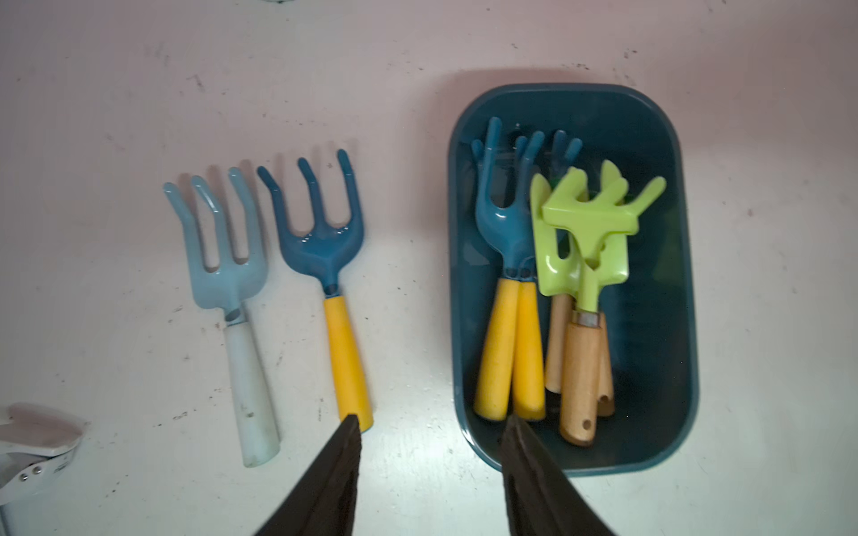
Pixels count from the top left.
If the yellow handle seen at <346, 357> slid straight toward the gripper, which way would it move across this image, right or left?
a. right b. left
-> a
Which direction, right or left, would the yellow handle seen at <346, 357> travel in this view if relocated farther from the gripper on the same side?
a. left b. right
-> a
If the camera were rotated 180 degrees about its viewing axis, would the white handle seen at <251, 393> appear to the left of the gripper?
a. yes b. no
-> b
